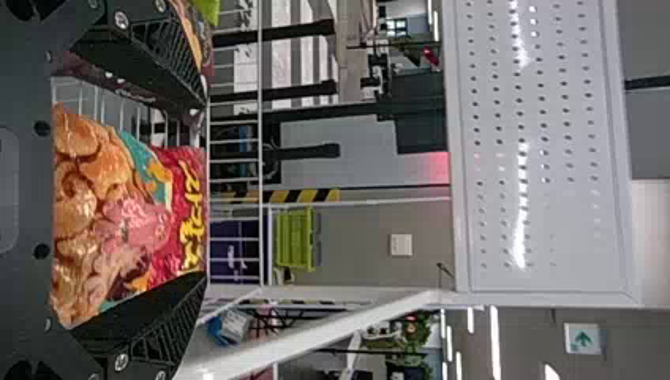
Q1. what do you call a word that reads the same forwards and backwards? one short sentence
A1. It's called a palindrome.

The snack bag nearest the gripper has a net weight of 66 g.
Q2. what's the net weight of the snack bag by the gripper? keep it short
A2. 66 g

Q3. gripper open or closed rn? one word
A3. Open

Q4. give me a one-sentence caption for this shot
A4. A shiny snack bag sits between black gripper fingers, with white wire mesh and a perforated panel behind it.

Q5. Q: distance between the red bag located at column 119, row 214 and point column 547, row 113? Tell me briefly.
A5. That's roughly 45.1 centimetres.

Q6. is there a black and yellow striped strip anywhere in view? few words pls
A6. Yes, there is.

